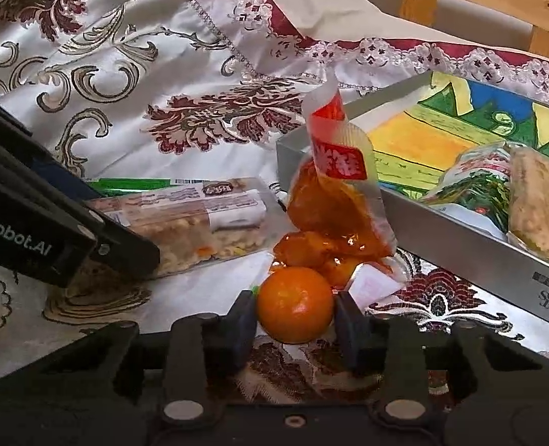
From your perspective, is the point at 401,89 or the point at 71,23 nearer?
the point at 401,89

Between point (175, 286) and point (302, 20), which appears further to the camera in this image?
point (302, 20)

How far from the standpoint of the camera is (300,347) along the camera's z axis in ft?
0.456

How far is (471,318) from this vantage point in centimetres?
15.9

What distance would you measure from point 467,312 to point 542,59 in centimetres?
35.9

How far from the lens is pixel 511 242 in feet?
0.510

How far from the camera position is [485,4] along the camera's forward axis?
0.386 meters

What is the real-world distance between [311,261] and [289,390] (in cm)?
6.5

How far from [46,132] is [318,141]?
0.698 feet

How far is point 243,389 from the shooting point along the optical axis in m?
0.125

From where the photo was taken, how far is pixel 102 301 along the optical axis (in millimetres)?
153

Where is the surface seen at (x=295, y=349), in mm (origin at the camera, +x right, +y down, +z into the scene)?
(7, 48, 138)

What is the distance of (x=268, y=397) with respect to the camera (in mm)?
125

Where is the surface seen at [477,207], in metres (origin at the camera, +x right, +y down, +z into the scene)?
(0.108, -0.008, 0.183)

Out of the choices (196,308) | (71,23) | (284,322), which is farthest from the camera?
(71,23)

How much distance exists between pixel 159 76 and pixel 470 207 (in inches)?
12.41

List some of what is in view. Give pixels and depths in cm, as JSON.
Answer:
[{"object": "small tangerine", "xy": [295, 304], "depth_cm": 13.5}, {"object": "grey tray", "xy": [467, 251], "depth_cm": 17.2}, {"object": "orange snack pouch", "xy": [332, 206], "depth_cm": 16.9}]

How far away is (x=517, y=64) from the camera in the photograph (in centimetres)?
33.4
